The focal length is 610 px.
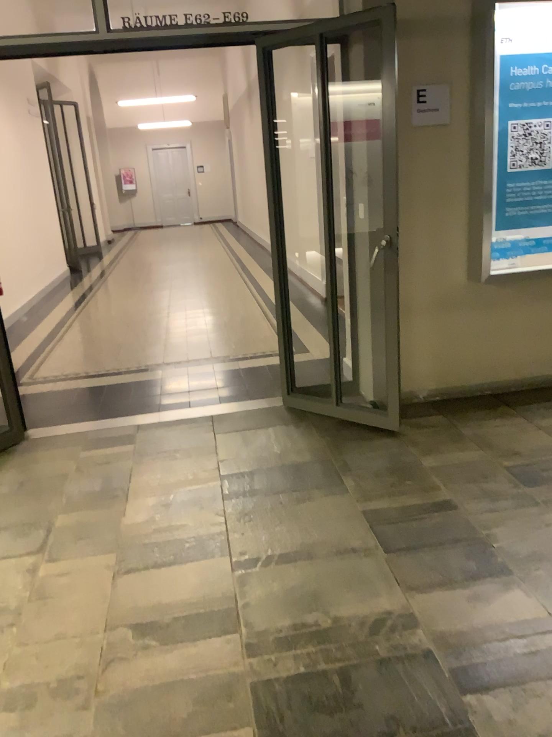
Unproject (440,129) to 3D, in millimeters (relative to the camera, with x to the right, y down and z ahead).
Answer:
(908, -1268, 3375)

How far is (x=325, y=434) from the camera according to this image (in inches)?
138

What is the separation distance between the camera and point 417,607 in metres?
2.10

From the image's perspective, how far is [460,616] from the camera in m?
2.05

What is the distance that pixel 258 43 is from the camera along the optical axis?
127 inches

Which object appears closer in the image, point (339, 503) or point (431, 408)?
point (339, 503)

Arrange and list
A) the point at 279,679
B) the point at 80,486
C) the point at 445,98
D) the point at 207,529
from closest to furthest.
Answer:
the point at 279,679 → the point at 207,529 → the point at 80,486 → the point at 445,98

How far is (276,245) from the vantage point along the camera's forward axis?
3.55m

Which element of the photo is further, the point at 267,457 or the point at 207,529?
the point at 267,457

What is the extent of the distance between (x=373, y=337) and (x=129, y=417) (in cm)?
163

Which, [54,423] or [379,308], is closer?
[379,308]

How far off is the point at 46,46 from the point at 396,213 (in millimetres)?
2067

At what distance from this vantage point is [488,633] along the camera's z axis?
196 cm

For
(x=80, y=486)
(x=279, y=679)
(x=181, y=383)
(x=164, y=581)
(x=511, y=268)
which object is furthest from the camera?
(x=181, y=383)

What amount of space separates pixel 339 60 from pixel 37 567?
2.98 metres

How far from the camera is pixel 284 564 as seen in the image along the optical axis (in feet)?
7.82

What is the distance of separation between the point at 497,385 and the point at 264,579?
222cm

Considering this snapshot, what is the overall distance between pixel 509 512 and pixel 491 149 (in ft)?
6.53

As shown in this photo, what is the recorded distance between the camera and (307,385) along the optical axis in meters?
4.08

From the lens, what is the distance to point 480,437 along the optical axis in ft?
11.0

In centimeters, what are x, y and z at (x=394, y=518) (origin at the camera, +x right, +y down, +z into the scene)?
(51, 68, 263)

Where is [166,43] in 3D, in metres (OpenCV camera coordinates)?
(-0.58, -1.69, 3.27)

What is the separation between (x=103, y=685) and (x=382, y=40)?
2.86 m
